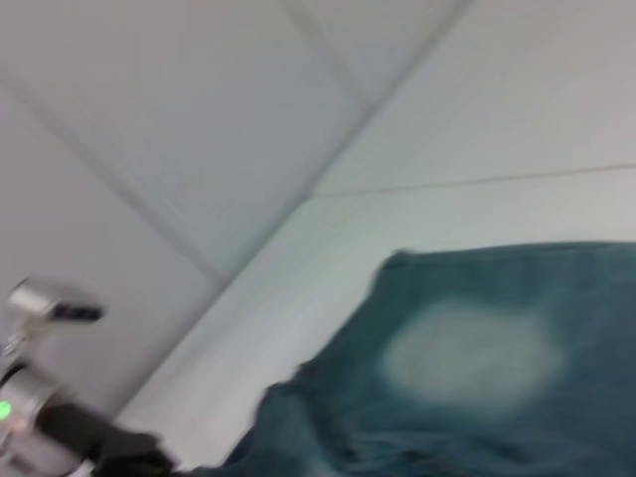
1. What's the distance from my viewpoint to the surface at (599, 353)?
The depth is 381 mm.
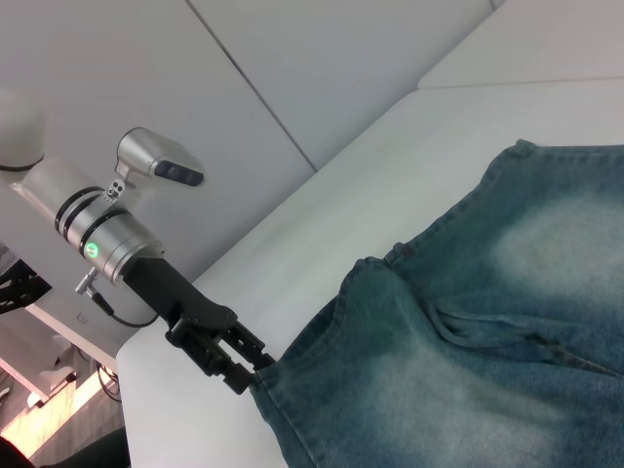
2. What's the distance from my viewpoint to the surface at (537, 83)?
The depth is 665 mm.
